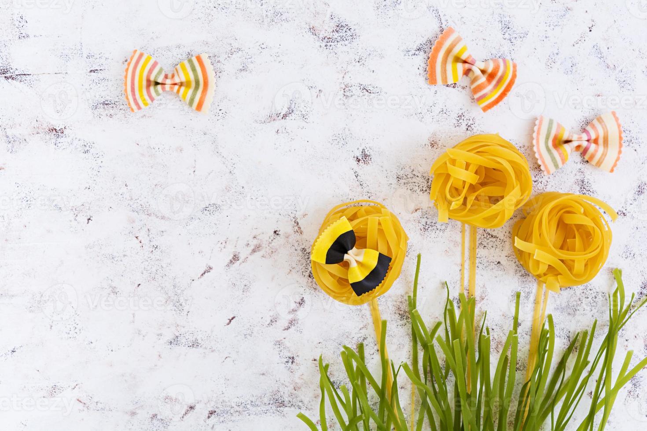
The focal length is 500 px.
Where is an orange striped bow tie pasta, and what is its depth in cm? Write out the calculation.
Position in the image: (477, 71)
Opposite edges: (431, 49), (509, 90)
Size in the image = √((509 - 431)² + (90 - 49)²) = 88 px
Real size ≈ 5.4 cm
Depth = focal length × real size / size in the image = 500 × 5.4 / 88 = 30.7 cm
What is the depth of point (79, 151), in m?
0.311
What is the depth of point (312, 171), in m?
0.315
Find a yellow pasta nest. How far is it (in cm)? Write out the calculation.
Position in the image: (563, 238)
Opposite edges: (521, 264), (611, 207)
Size in the image = √((611 - 521)² + (264 - 207)²) = 107 px
Real size ≈ 6.3 cm
Depth = focal length × real size / size in the image = 500 × 6.3 / 107 = 29.4 cm
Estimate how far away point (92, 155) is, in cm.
31.1
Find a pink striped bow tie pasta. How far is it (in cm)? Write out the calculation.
Position in the image: (177, 82)
Opposite edges: (123, 79), (214, 83)
Size in the image = √((214 - 123)² + (83 - 79)²) = 91 px
Real size ≈ 5.4 cm
Depth = focal length × real size / size in the image = 500 × 5.4 / 91 = 29.7 cm
